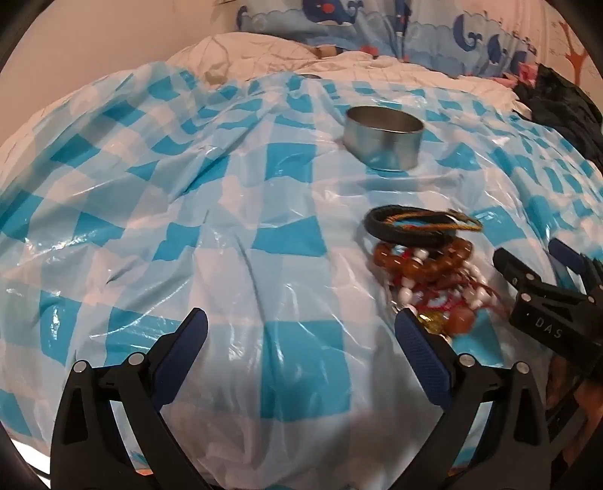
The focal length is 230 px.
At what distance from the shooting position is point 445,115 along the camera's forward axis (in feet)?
1.200

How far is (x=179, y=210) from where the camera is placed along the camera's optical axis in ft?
0.719

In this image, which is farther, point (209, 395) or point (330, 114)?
point (330, 114)

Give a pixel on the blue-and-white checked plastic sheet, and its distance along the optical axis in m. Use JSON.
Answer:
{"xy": [264, 211], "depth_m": 0.214}

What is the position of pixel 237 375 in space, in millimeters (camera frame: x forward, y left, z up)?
(109, 34, -71)

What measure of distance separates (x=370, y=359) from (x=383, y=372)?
0.036 feet

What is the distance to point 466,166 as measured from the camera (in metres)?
0.209

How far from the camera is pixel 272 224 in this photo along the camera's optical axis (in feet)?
0.674

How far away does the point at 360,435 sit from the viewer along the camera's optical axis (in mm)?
85

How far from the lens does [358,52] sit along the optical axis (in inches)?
28.54

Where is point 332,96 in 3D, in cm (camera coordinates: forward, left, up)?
(46.2, -7.7, 35.2)

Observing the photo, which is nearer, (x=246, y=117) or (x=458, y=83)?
(x=246, y=117)

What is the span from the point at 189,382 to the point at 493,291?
8.16 inches

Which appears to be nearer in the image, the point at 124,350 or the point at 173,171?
the point at 124,350

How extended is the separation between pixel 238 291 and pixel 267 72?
0.836 metres

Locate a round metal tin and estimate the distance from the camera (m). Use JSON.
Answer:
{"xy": [383, 138], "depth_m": 0.209}

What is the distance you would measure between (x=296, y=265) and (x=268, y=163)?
0.141m

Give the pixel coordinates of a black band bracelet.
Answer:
(402, 236)

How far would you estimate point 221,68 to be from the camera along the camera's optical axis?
577 mm

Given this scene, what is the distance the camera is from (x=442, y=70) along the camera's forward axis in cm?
67.0
